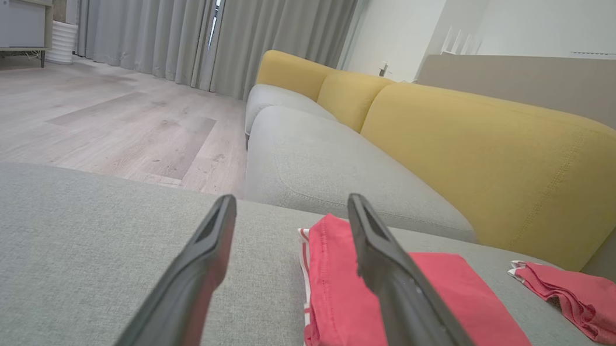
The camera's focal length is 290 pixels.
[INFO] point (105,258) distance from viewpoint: 0.226 meters
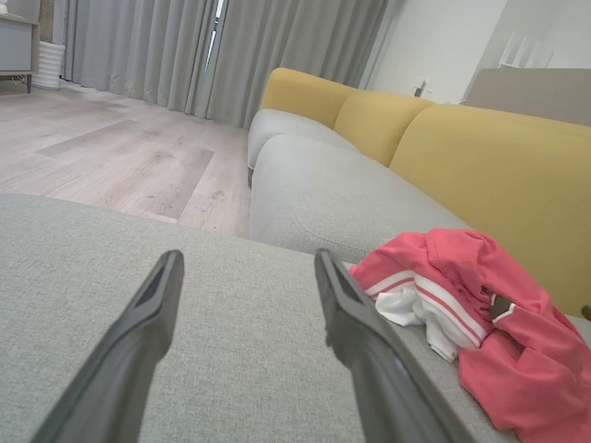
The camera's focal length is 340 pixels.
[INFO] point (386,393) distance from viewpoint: 0.065 meters
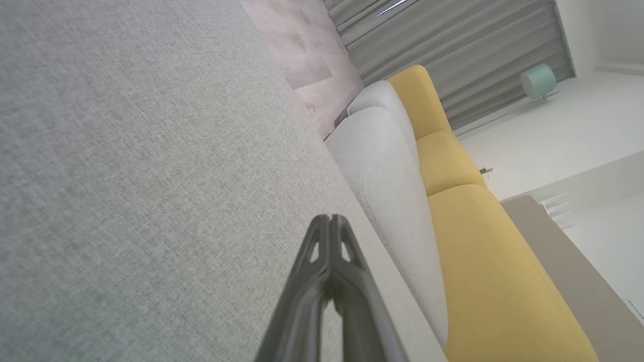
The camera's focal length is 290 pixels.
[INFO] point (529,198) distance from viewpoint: 1.736 meters
